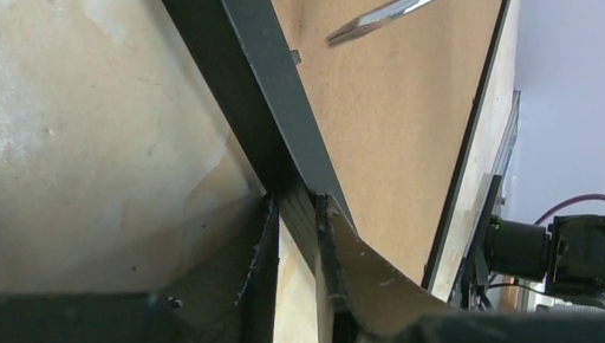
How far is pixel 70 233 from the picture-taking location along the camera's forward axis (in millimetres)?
93

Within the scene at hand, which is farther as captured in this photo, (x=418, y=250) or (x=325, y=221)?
(x=418, y=250)

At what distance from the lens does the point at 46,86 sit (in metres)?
0.084

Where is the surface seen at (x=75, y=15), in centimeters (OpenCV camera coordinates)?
(-4.0, -2.7, 8.6)

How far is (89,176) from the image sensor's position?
95mm

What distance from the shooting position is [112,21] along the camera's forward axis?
0.094 m

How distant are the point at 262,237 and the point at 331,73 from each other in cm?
8.4

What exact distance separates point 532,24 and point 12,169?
0.781m

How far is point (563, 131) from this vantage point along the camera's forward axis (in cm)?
80.9

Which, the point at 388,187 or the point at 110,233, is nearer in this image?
the point at 110,233

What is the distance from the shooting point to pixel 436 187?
0.356m

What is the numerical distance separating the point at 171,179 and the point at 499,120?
1.929 feet

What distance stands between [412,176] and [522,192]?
2.265 ft

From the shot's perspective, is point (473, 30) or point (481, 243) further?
point (481, 243)

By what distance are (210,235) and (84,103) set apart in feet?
0.172

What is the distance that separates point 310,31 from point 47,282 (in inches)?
4.08

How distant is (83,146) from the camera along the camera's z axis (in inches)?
3.65

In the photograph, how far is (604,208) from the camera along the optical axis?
0.842m

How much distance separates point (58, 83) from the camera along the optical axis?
8.6 centimetres

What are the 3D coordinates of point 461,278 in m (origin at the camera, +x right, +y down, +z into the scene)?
(0.157, 0.105, 0.514)

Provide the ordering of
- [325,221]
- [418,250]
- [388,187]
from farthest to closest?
[418,250], [388,187], [325,221]

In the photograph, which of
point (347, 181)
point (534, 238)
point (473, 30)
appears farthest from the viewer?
point (534, 238)

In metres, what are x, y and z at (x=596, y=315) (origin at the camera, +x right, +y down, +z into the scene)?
(0.020, 0.010, 0.035)
